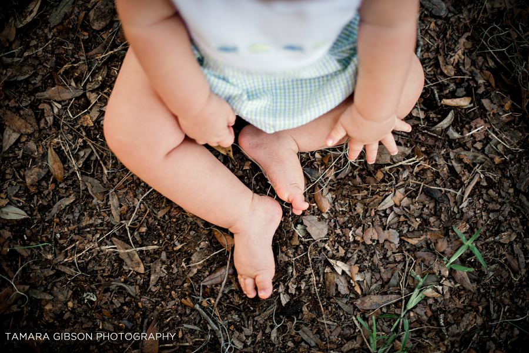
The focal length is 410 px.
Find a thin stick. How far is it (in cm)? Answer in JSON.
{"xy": [318, 295], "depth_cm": 47.5}
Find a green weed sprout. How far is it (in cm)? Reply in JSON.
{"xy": [464, 249], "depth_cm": 47.0}
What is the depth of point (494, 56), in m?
0.516
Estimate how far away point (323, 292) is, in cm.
47.6
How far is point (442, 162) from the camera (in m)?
0.506
